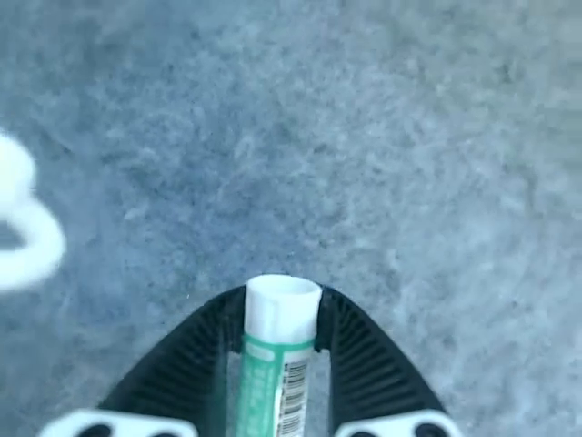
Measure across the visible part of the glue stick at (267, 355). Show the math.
Actual span ≈ 1.9 cm
Opposite edges: (242, 354), (309, 359)
Span in pixels = √((309 − 242)² + (359 − 354)²) = 67 px
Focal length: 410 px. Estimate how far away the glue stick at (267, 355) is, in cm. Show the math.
Depth = focal length × actual span ÷ span in pixels = 410 × 1.9 ÷ 67 = 11.6 cm
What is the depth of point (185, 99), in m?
0.135
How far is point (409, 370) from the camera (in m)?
0.090
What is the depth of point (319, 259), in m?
0.140
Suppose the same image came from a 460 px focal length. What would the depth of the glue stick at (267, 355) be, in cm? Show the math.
Depth = focal length × actual span ÷ span in pixels = 460 × 1.9 ÷ 67 = 13.0 cm
